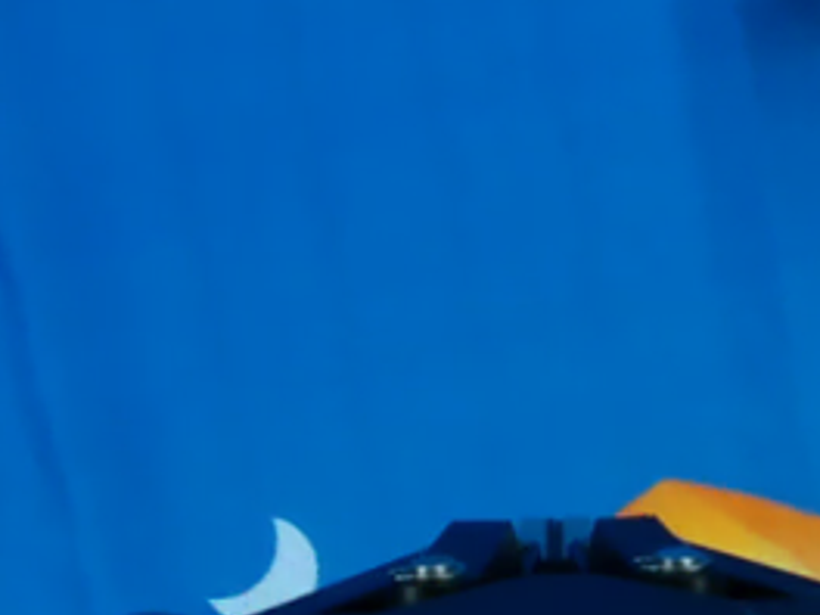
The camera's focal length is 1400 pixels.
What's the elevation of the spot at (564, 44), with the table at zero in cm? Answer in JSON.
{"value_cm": 0.0}

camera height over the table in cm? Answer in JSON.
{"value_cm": 43.6}

